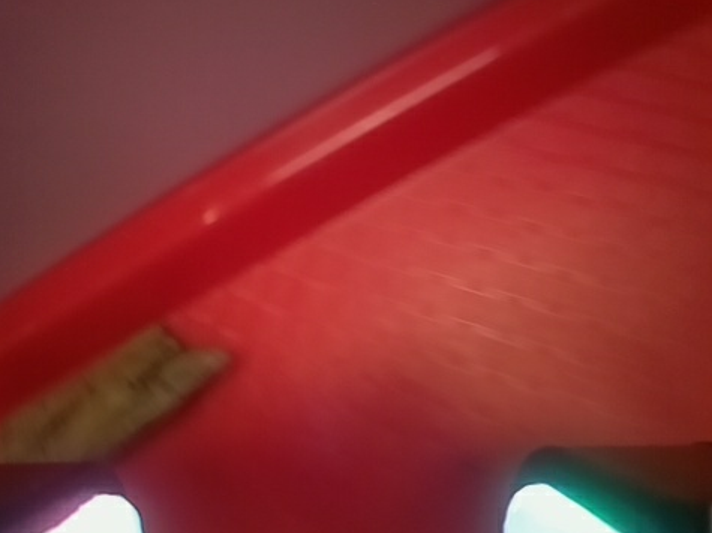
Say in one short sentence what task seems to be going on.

The gripper seems to be reaching toward a tan object on a red surface, perhaps to pick it up.

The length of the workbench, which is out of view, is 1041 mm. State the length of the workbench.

1041 mm

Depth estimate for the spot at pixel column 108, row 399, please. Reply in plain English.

Seen from the camera, the spot at pixel column 108, row 399 lies at a depth of 10.4 centimeters.

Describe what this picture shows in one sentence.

A blurry close-up shows a red textured surface with a glossy raised red edge, a rough tan object at the left, and two brightly lit gripper tips at the bottom.

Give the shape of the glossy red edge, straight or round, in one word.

Straight

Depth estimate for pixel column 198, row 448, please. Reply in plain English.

Seen from the camera, pixel column 198, row 448 lies at a depth of 10.2 centimeters.

